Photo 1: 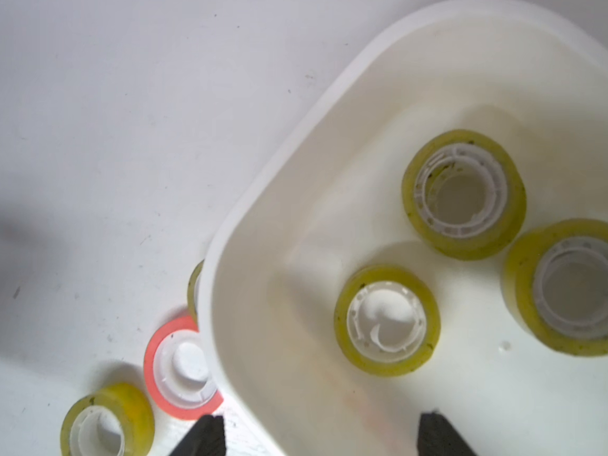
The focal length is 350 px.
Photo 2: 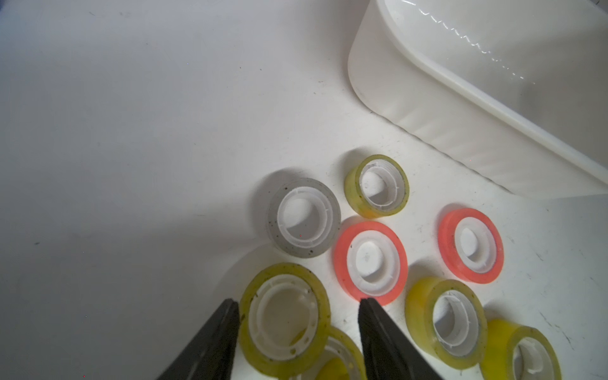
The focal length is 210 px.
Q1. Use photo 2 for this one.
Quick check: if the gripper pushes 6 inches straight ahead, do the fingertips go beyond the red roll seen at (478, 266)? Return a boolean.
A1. True

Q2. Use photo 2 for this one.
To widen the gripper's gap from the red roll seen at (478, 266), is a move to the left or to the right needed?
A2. Left

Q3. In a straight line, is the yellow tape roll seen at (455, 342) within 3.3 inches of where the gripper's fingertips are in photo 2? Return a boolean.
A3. False

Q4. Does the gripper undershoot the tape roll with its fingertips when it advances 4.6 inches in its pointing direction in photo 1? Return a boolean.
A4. False

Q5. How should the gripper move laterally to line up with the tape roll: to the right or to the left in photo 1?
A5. Right

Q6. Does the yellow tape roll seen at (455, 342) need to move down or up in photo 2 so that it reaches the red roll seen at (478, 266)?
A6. Up

